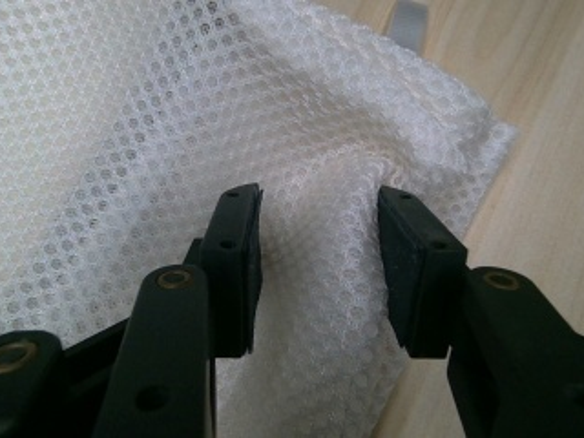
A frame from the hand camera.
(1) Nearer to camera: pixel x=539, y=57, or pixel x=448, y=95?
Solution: pixel x=448, y=95
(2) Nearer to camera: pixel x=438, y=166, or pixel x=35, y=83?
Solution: pixel x=438, y=166
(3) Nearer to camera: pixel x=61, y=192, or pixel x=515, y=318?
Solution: pixel x=515, y=318
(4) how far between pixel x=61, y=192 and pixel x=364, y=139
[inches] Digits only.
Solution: 3.6
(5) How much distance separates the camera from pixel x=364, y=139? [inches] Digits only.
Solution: 4.1
